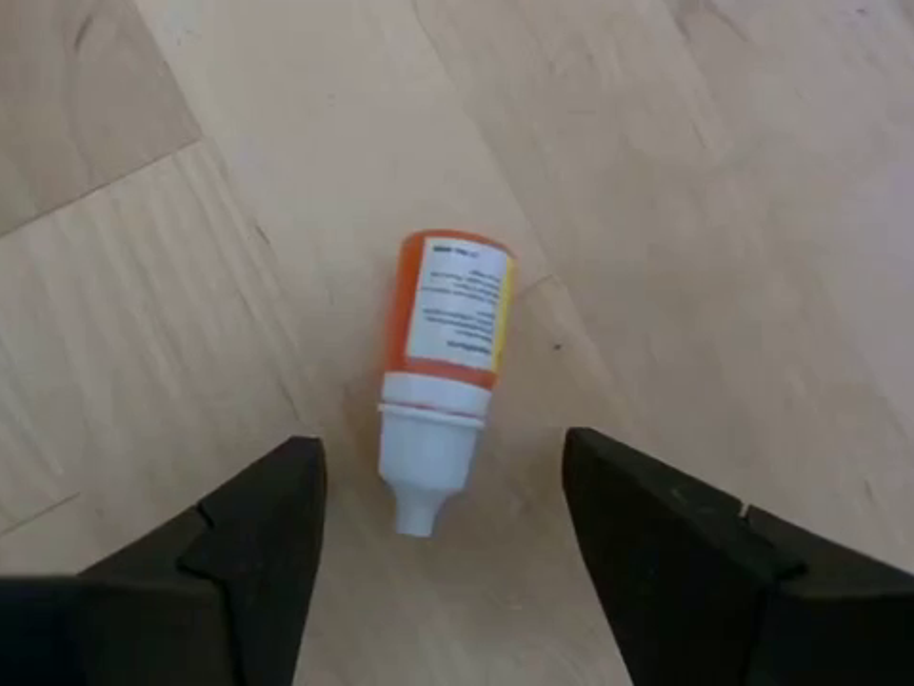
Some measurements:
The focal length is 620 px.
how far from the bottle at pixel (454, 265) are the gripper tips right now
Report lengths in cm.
About 3.4 cm.

